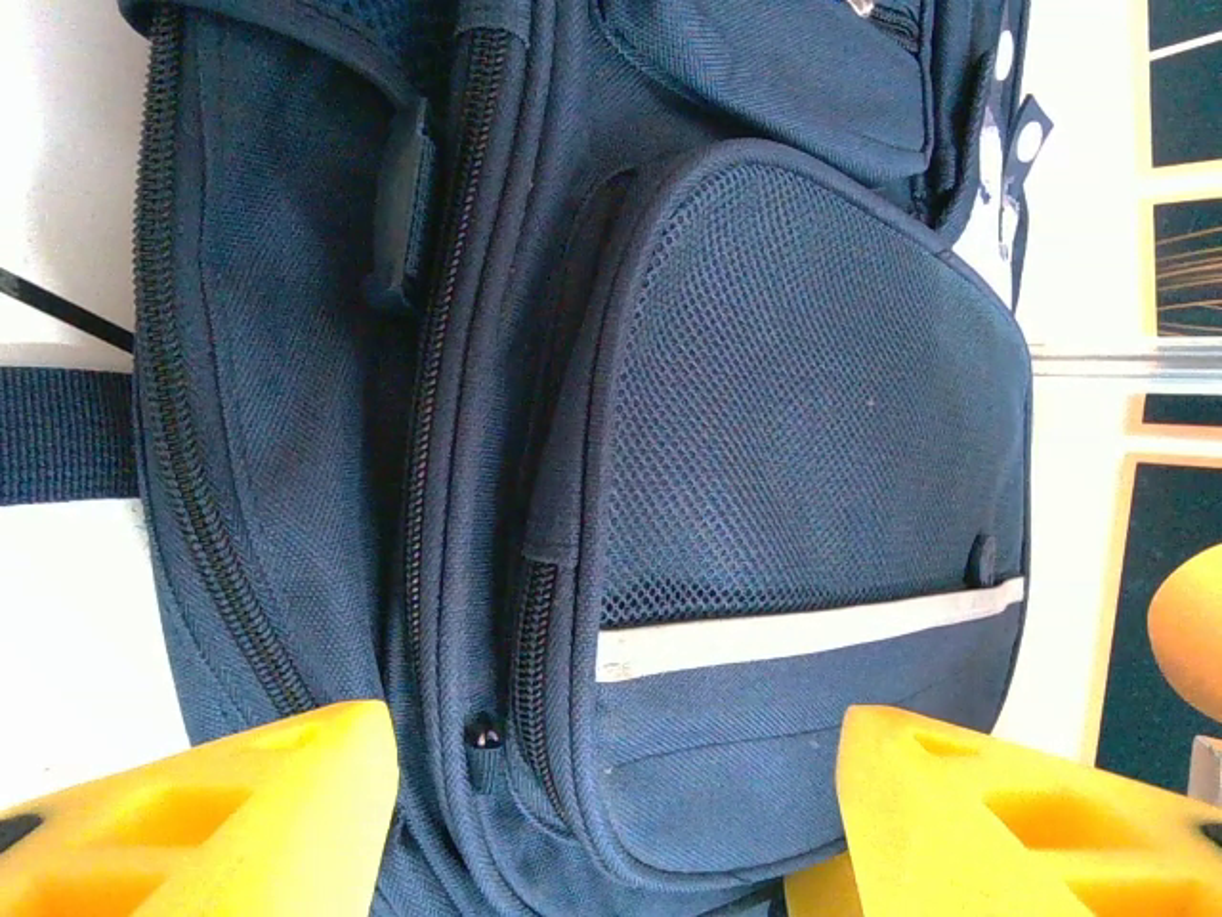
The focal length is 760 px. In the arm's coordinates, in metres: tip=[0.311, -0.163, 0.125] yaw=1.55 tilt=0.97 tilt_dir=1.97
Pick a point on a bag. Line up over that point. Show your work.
Bag: at (583, 386)
Spot straight below the gripper: (329, 633)
Gap right in the picture: about 0.029 m
Gap up in the picture: about 0.043 m
Picture right, in the arm's axes = (cos(yaw), sin(yaw)) = (cos(1.55), sin(1.55)) = (0.021, 1.000)
Picture up, in the arm's axes = (-sin(yaw), cos(yaw)) = (-1.000, 0.021)
Move = gap right * picture right + gap up * picture up = 0.029 * (0.021, 1.000) + 0.043 * (-1.000, 0.021) = (-0.042, 0.030) m
New position = tip + move = (0.311, -0.163) + (-0.042, 0.030) = (0.269, -0.133) m
Length of the move = sqrt((-0.042)^2 + 0.030^2) = 0.052 m
Lined up to begin with (within 0.02 m)? 0.052 >= 0.02, so no
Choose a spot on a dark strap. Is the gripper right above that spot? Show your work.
Dark strap: at (65, 419)
Spot straight below the gripper: (329, 633)
Gap right in the picture: about -0.023 m
Gap up in the picture: about 0.037 m
Picture right, in the arm's axes = (cos(yaw), sin(yaw)) = (cos(1.55), sin(1.55)) = (0.021, 1.000)
Picture up, in the arm's axes = (-sin(yaw), cos(yaw)) = (-1.000, 0.021)
Move = gap right * picture right + gap up * picture up = -0.023 * (0.021, 1.000) + 0.037 * (-1.000, 0.021) = (-0.037, -0.022) m
New position = tip + move = (0.311, -0.163) + (-0.037, -0.022) = (0.274, -0.185) m
Length of the move = sqrt((-0.037)^2 + (-0.022)^2) = 0.043 m
Lined up (within 0.02 m)? 0.043 >= 0.02, so no
